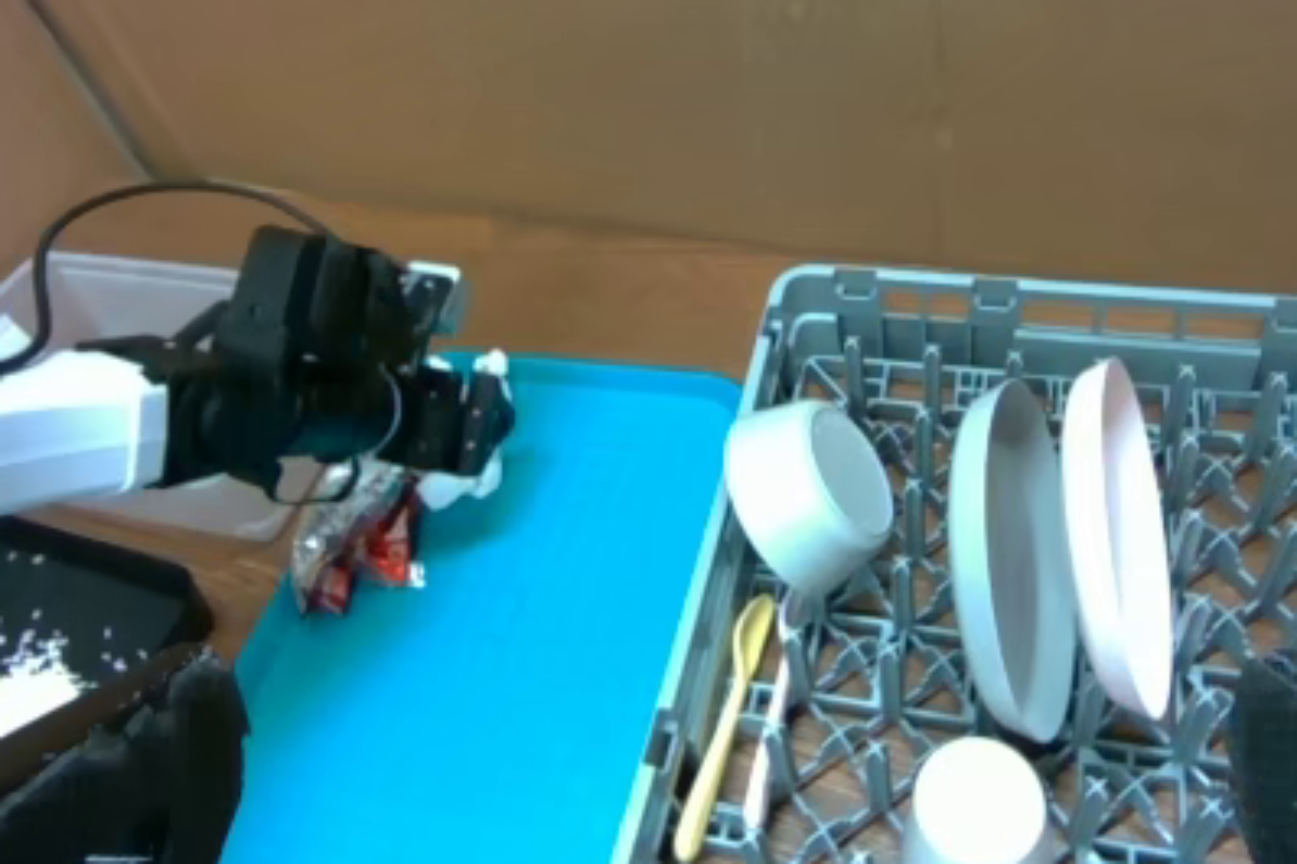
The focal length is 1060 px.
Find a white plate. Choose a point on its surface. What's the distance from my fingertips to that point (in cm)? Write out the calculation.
Where the fingertips would meet: at (730, 702), depth ≈ 9.5 cm
White plate: at (992, 536), depth ≈ 50.7 cm
Ahead = object depth - fingertip depth = 50.7 - 9.5 = 41.2 cm
Right of the fingertips ≈ 12.5 cm
Down from the fingertips ≈ 7.2 cm
Total distance = sqrt(ahead^2 + right^2 + down^2) = sqrt(41.2^2 + 12.5^2 + 7.2^2) = 43.7 cm
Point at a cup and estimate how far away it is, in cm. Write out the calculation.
Location: (803, 467)
Edges: (769, 410), (851, 573)
Apparent size = sqrt((851 - 769)^2 + (573 - 410)^2) = 182 px
Real size ≈ 10.3 cm
Distance = focal length * real size / apparent size = 1060 * 10.3 / 182 = 60.0 cm
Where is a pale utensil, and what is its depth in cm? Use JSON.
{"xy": [754, 624], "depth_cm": 63.2}
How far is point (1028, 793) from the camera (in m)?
0.465
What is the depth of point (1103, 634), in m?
0.482
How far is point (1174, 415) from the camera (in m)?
0.699
